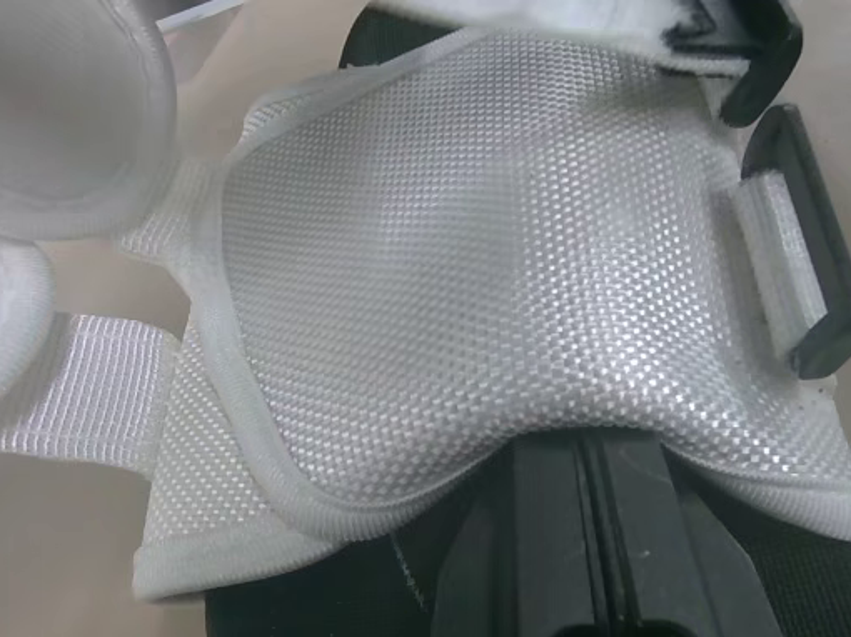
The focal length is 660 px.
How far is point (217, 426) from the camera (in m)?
0.105
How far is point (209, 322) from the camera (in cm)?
11.2
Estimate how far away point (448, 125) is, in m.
0.111
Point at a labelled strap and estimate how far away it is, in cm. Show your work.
Location: (89, 401)
Opposite edges: (64, 460), (89, 315)
Apparent size = √((89 - 64)² + (460 - 315)²) = 147 px
Physical size ≈ 2.9 cm
Distance = focal length · physical size / apparent size = 660 · 2.9 / 147 = 13.0 cm
